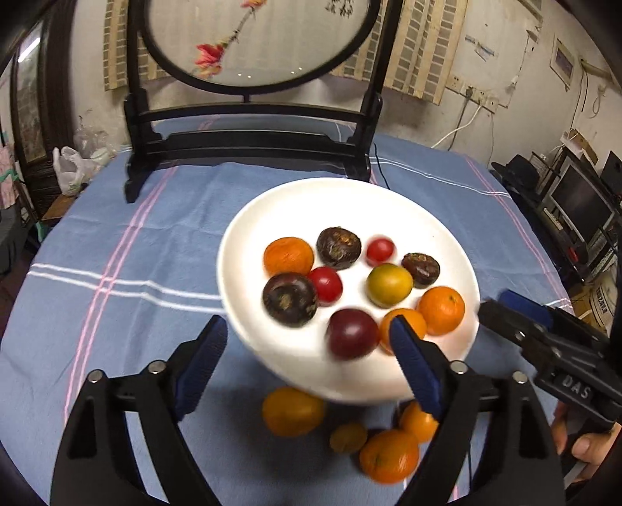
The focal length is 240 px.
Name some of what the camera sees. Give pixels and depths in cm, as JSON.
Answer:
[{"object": "dark red plum", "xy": [352, 333], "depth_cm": 15.2}, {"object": "yellow-green citrus", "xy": [390, 285], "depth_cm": 18.8}, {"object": "white plate", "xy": [296, 202], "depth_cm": 27.2}, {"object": "dark wooden stand", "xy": [249, 144], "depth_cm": 31.1}]

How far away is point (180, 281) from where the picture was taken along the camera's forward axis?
20.1cm

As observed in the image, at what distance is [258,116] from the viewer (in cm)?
47.8

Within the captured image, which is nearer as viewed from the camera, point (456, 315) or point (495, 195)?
point (456, 315)

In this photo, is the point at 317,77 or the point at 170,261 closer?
the point at 170,261

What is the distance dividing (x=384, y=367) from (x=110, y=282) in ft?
0.891

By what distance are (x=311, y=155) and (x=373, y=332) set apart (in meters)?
0.269

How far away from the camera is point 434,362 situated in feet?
0.242

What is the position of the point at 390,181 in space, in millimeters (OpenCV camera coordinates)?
(143, -129, 381)

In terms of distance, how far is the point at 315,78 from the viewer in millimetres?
246

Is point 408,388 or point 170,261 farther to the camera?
point 170,261

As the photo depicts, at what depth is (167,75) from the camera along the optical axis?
0.654 metres

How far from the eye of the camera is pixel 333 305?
0.677ft

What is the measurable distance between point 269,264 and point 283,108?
218 millimetres

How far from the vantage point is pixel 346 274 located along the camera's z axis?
23.1cm

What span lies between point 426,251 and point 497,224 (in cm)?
25.1

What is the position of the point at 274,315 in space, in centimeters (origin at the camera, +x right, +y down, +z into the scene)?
(-2.5, 4.6, 17.8)

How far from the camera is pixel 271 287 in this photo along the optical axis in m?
0.176
